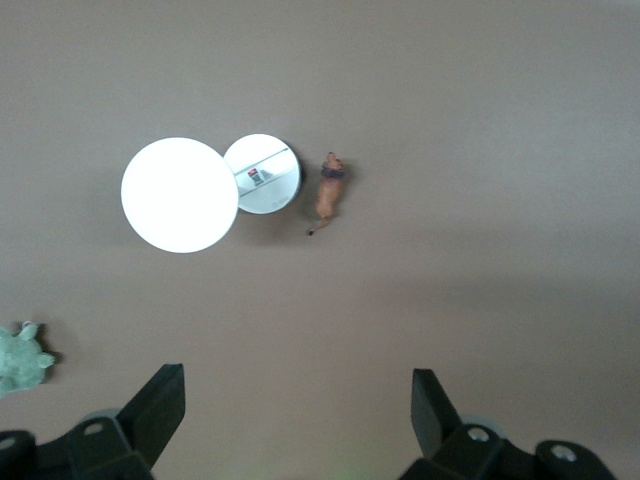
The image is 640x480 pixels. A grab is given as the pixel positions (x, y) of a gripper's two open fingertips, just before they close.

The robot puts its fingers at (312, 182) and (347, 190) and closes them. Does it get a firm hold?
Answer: Yes

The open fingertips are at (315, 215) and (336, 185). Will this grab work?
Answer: No

